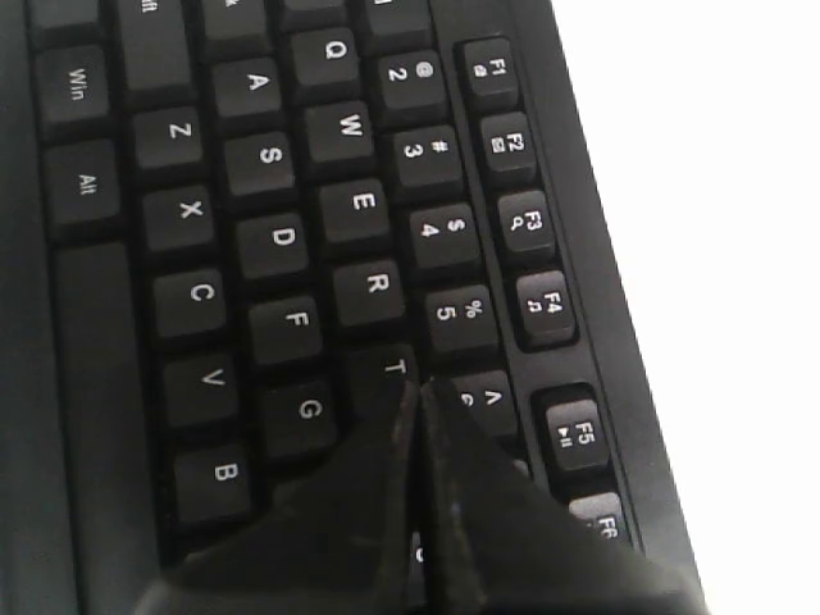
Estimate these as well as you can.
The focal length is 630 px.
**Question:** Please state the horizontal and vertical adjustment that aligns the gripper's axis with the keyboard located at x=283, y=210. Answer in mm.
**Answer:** 29 millimetres to the left; 39 millimetres up

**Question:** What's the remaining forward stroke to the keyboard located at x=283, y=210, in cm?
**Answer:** 3.8 centimetres

